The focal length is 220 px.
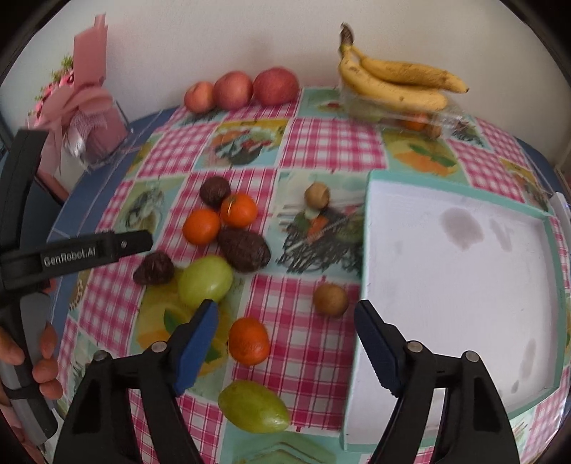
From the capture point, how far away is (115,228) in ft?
0.819

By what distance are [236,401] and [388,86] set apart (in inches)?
14.12

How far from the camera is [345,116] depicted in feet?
0.936

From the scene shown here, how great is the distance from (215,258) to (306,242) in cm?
8.1

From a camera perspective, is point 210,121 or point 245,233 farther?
point 210,121

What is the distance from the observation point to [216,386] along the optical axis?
148 millimetres

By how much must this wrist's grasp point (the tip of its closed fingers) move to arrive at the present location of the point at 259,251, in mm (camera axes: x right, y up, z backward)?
(-21, 32, -39)

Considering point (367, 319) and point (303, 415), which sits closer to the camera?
point (367, 319)

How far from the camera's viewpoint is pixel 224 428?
12.9 cm

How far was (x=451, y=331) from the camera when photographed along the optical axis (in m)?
0.135

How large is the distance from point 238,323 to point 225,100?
1.163 ft

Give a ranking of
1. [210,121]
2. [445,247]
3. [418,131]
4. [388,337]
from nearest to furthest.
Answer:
[388,337] < [445,247] < [418,131] < [210,121]

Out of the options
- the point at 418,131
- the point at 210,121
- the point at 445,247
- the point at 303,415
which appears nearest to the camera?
the point at 303,415

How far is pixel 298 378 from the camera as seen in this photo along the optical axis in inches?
5.74

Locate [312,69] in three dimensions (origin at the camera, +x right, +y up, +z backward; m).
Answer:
(0.053, 0.333, -0.314)

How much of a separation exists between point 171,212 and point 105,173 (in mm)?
290

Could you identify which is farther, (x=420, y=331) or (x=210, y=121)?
(x=210, y=121)

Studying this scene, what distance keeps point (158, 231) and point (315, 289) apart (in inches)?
7.56

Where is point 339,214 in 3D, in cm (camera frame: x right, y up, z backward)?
(5.3, 3.0, -20.6)

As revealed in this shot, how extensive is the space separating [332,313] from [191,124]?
387 millimetres

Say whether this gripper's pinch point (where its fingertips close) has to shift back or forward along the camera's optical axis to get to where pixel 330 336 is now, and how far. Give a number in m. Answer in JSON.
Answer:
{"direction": "forward", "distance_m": 0.028}

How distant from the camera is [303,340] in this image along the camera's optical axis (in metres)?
0.159

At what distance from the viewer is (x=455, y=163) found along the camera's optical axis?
21.0 cm

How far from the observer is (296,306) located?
0.567 ft

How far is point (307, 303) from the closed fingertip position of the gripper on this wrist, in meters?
0.048

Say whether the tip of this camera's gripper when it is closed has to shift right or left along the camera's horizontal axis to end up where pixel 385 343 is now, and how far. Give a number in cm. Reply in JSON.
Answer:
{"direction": "right", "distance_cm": 3.9}

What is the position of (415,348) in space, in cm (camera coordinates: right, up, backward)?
(5.1, -4.0, -6.7)
